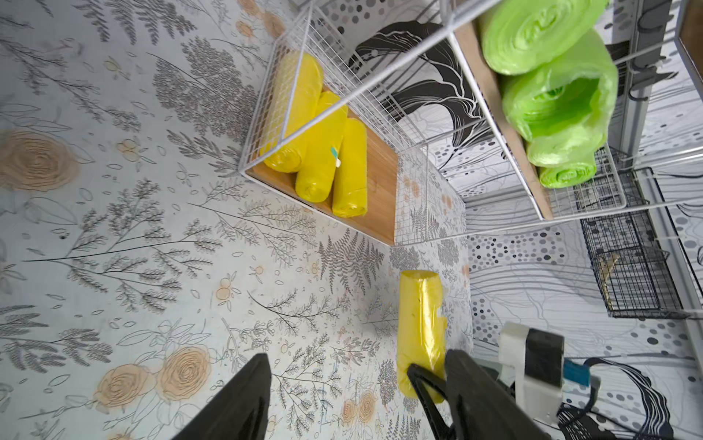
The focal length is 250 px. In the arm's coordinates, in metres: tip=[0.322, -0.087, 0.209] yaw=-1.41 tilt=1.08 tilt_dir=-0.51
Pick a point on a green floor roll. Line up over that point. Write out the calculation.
Green floor roll: pixel (560, 99)
Spot straight below the gripper: (186, 328)
Offset right in the image ≈ 0.104 m
Offset up in the image ≈ 0.137 m
Image right, in the arm's axes = (cos(yaw), sin(yaw)) = (cos(-1.41), sin(-1.41)) = (0.160, -0.987)
Image up, in the arm's axes = (-sin(yaw), cos(yaw)) = (0.987, 0.160)
Move = offset right × image right + offset up × image up = 0.104 × (0.160, -0.987) + 0.137 × (0.987, 0.160) = (0.152, -0.081) m
Target = tip + move = (0.322, -0.087) + (0.152, -0.081) = (0.474, -0.168) m
Length of the move = √(0.152² + (-0.081)²) = 0.172 m
Lined up already (within 0.02 m)? 0.172 ≥ 0.02, so no
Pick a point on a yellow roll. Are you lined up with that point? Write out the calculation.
Yellow roll: pixel (421, 323)
Spot straight below the gripper: (186, 328)
Offset right in the image ≈ 0.184 m
Offset up in the image ≈ -0.001 m
Image right, in the arm's axes = (cos(yaw), sin(yaw)) = (cos(-1.41), sin(-1.41)) = (0.160, -0.987)
Image up, in the arm's axes = (-sin(yaw), cos(yaw)) = (0.987, 0.160)
Move = offset right × image right + offset up × image up = 0.184 × (0.160, -0.987) + (-0.001) × (0.987, 0.160) = (0.028, -0.182) m
Target = tip + move = (0.322, -0.087) + (0.028, -0.182) = (0.350, -0.269) m
Length of the move = √(0.028² + (-0.182)²) = 0.184 m
Lined up (within 0.02 m)? 0.184 ≥ 0.02, so no
